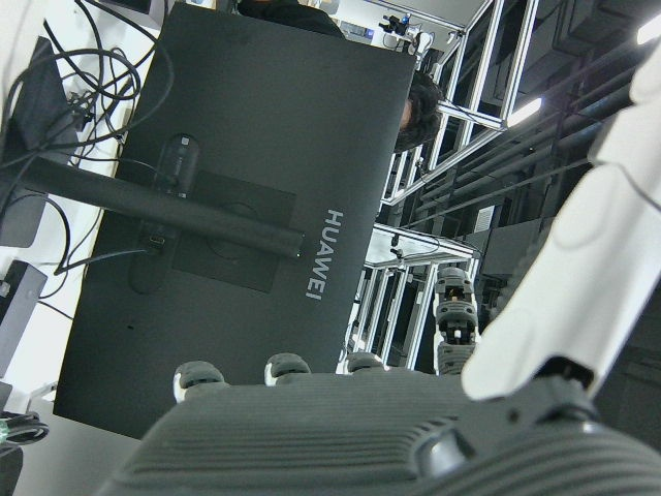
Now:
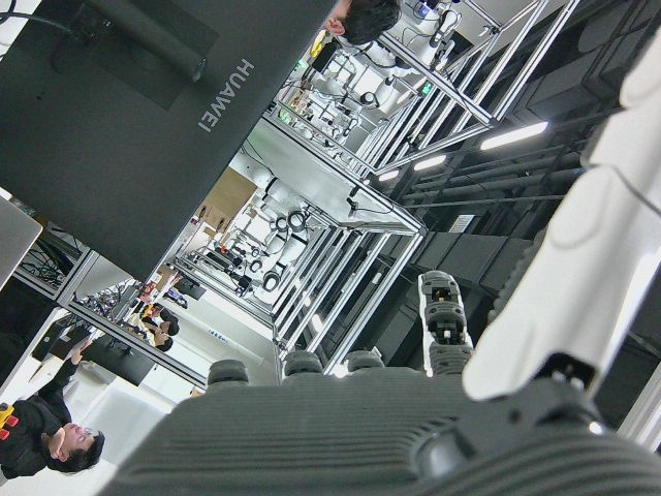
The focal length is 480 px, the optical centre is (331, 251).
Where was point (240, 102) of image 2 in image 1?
[340, 255]
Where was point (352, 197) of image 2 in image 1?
[395, 247]
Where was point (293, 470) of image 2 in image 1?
on the gripper
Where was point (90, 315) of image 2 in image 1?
hidden
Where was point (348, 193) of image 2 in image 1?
[388, 243]
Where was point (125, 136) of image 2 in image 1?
[233, 336]
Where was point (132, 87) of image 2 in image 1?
[224, 281]
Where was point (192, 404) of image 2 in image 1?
on the gripper
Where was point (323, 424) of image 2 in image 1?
on the gripper
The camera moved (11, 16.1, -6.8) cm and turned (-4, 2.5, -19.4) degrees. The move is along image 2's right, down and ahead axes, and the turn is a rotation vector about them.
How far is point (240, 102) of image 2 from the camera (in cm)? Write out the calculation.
Match in image 1: (340, 255)
Lens distortion: small
With the camera's turn undone = (340, 255) rotated by (4, -2.5, 19.4) degrees = (323, 221)
Parallax in y = 221 − 102 = 119 px
Pixels from centre = 221 − 251 = -30 px
Depth = (focal length × move down − pixels from centre × move ahead) ÷ parallax = (480 × 16.1 − (-30) × (-6.8)) ÷ 119 = (7728 − 204) ÷ 119 = 7524 ÷ 119 = 63.2 cm
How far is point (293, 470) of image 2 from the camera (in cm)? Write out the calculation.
Match in image 1: it moves with the camera, so can't triangulate
Depth ≈ 7.7 cm
